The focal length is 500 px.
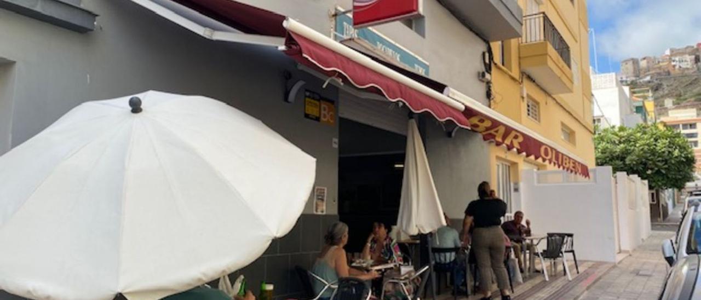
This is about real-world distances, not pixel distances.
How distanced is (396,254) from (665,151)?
31.9 meters

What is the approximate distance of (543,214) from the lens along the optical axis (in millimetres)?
14391

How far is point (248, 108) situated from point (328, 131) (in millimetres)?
1504

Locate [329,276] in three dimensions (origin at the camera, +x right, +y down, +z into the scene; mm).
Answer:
(-227, 1358, 5422)

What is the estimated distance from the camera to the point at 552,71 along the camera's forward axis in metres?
14.5

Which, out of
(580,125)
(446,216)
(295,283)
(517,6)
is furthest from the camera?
(580,125)

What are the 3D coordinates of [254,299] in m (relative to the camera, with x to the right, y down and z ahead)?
(-0.79, 1.23, 4.12)

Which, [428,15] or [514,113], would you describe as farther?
[514,113]

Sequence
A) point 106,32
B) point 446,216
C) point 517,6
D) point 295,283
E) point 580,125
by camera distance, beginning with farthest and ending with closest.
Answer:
point 580,125 > point 517,6 > point 446,216 > point 295,283 > point 106,32

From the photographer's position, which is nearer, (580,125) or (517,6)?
(517,6)

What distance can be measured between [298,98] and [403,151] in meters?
4.79

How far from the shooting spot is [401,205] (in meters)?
7.07

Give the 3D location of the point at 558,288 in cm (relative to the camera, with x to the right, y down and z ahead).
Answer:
(403, 267, 974)

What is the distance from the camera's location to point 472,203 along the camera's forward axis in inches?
314

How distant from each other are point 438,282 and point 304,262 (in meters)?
3.76

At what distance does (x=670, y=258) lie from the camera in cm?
653

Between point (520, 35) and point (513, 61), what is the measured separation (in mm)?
1682

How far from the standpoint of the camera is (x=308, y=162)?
3.57m

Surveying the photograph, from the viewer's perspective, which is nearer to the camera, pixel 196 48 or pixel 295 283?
pixel 196 48

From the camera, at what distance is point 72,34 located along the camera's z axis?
4.12 meters

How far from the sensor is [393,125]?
8828 mm

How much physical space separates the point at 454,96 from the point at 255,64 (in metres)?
2.70

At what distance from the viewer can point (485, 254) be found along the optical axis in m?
7.88
